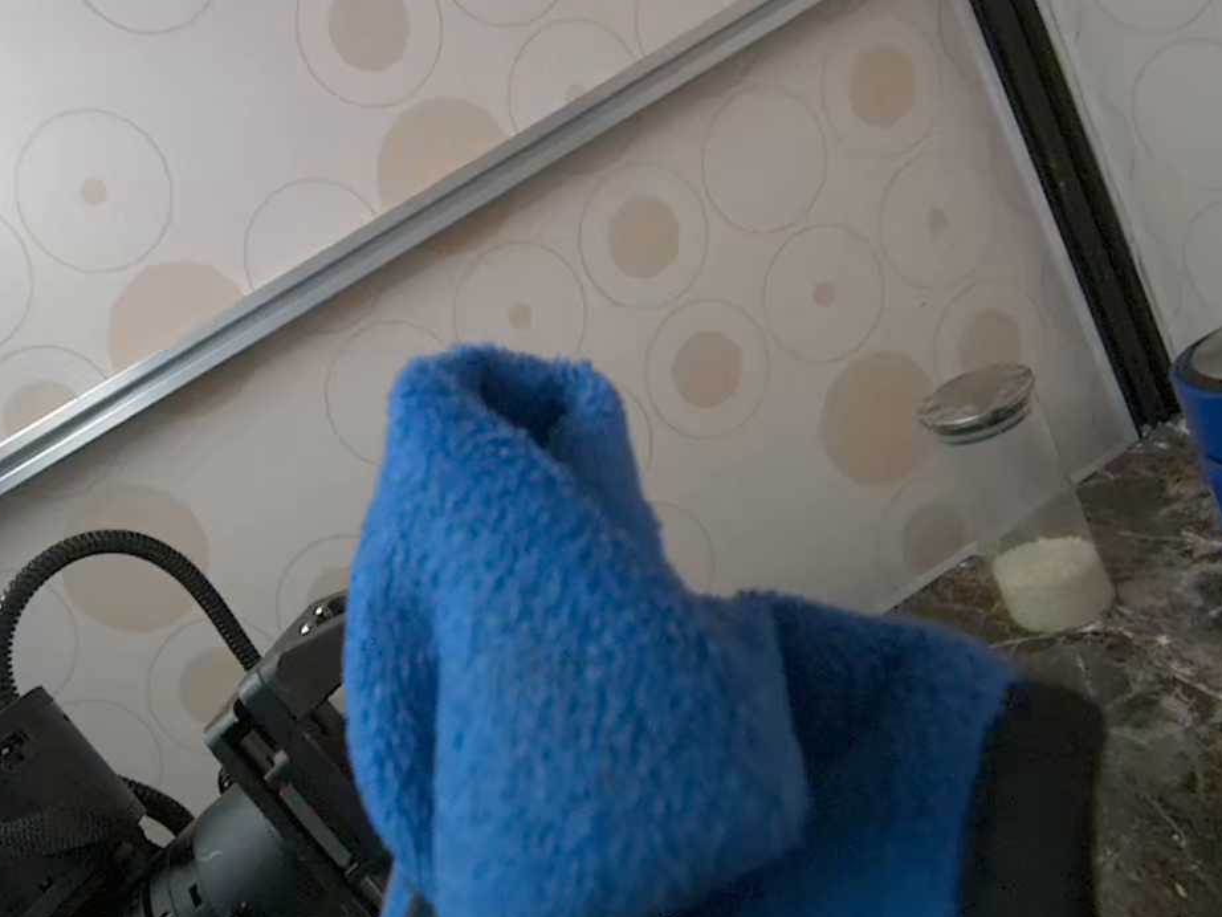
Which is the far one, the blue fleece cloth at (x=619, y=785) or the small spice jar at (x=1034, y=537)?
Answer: The small spice jar
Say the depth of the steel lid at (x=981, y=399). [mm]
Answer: 549 mm
